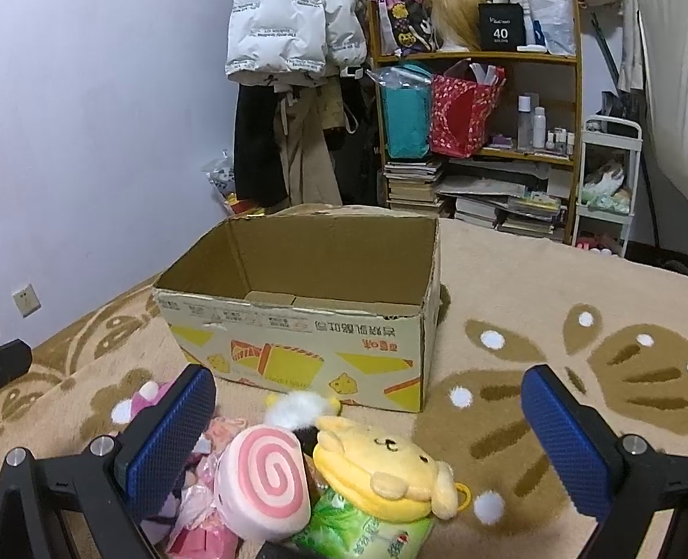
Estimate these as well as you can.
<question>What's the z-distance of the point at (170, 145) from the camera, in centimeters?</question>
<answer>119.1 cm</answer>
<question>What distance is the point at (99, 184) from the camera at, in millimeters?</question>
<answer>1026 mm</answer>
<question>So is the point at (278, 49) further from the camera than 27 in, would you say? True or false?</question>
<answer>true</answer>
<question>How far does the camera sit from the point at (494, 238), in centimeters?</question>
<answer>54.8 cm</answer>
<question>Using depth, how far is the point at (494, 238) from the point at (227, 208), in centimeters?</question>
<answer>109.6 cm</answer>
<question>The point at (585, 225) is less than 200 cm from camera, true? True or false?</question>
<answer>true</answer>
